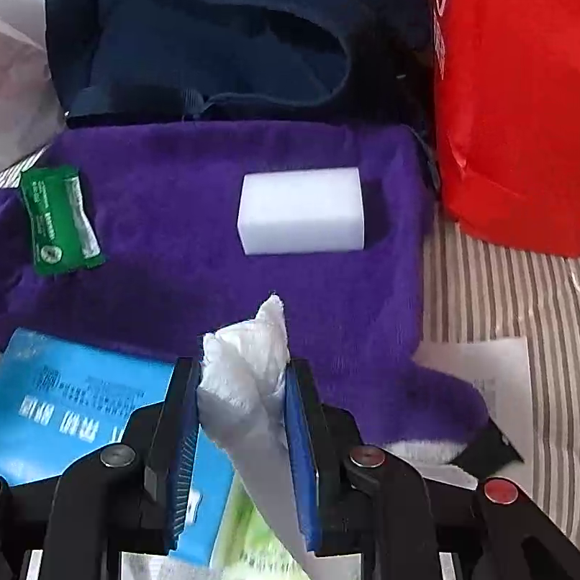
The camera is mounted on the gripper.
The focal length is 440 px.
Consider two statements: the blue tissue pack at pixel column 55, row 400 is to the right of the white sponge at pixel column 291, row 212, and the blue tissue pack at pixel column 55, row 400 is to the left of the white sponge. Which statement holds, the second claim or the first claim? The second claim.
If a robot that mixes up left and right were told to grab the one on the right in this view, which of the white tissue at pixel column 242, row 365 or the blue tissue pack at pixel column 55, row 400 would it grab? The blue tissue pack.
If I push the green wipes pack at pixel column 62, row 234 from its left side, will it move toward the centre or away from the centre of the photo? Toward the centre.
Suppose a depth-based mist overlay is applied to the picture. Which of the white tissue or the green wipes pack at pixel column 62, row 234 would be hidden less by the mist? The white tissue.
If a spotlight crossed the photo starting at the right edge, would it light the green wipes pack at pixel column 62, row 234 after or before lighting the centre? After.
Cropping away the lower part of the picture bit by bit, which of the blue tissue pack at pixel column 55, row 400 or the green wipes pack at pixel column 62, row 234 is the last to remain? The green wipes pack.
